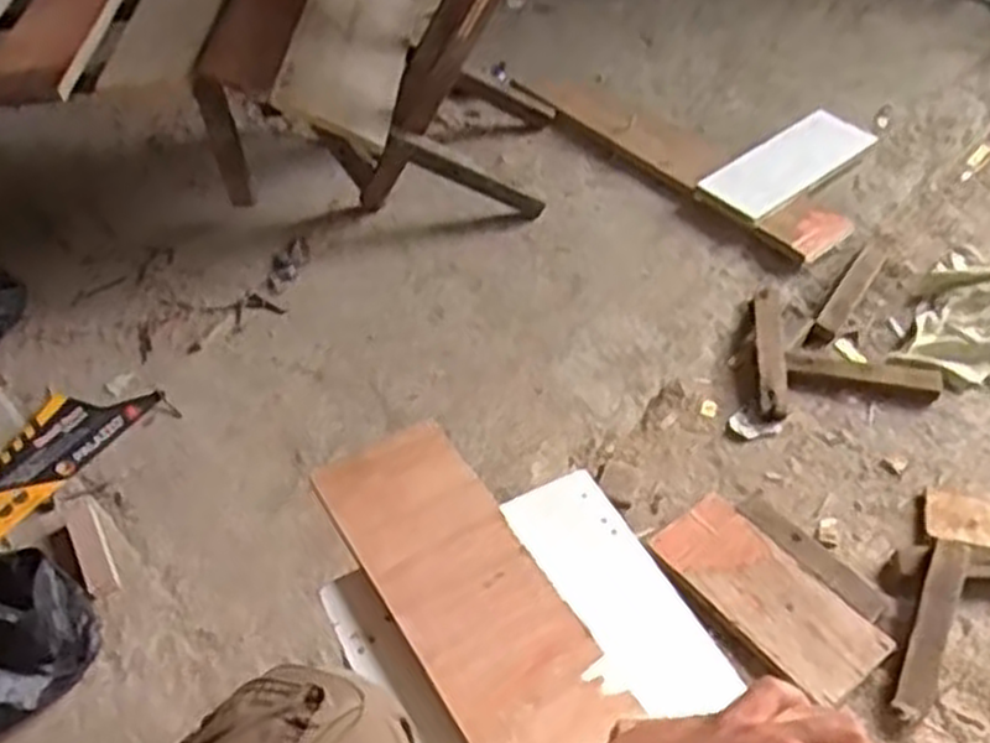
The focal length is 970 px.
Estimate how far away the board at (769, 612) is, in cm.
93.3
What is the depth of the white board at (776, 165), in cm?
130.0
